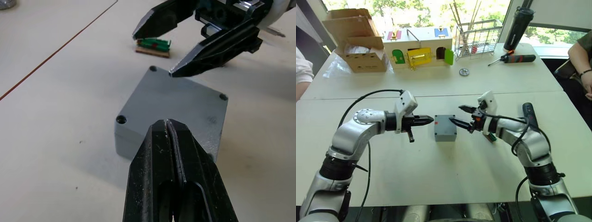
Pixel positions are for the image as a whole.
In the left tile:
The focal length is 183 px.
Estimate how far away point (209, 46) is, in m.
0.132
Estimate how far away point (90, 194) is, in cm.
14.6
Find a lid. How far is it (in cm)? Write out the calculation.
Pixel: (178, 99)
Edge pixels: (129, 98), (220, 133)
Span in the image = sqrt((220 - 129)^2 + (133 - 98)^2) = 97 px
True span: about 7.5 cm
Depth = focal length * true span / span in the image = 183 * 7.5 / 97 = 14.1 cm
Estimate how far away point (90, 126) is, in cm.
18.1
